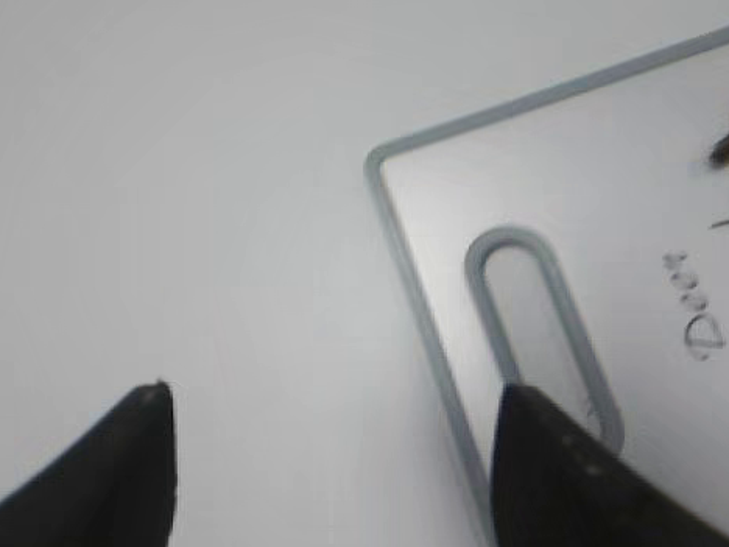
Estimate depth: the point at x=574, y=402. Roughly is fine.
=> 335mm
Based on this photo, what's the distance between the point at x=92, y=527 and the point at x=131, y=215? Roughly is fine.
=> 317mm
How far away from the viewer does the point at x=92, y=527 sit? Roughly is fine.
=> 89mm
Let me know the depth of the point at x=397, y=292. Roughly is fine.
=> 358mm
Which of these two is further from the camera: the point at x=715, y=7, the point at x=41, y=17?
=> The point at x=41, y=17
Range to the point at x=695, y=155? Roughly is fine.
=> 342mm
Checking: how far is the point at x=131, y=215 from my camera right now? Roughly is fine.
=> 388mm
